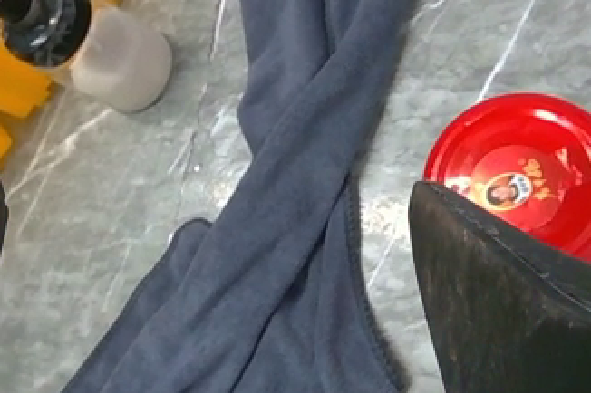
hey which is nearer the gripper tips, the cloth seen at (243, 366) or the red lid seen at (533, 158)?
red lid
